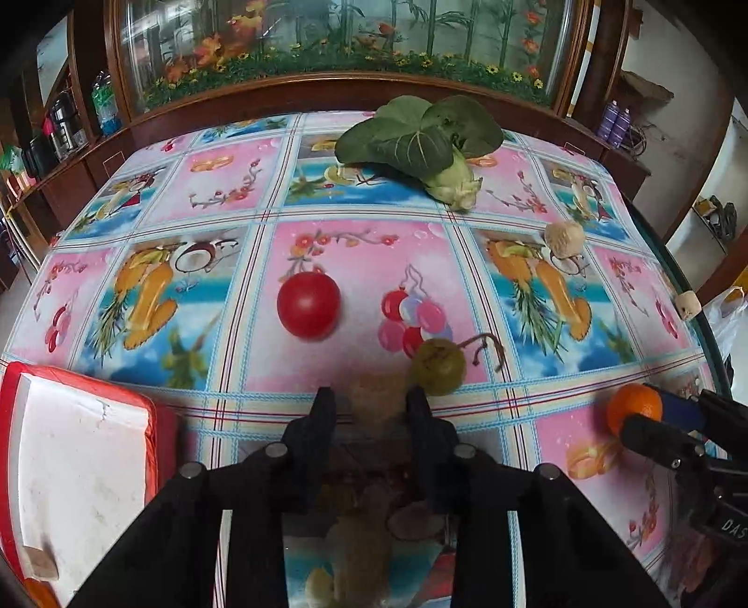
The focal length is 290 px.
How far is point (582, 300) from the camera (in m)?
0.171
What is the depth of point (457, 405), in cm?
12.6
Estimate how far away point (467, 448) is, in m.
0.077
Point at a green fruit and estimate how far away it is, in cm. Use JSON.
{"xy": [440, 368], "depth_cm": 12.3}
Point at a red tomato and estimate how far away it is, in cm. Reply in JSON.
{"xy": [310, 296], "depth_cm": 12.6}
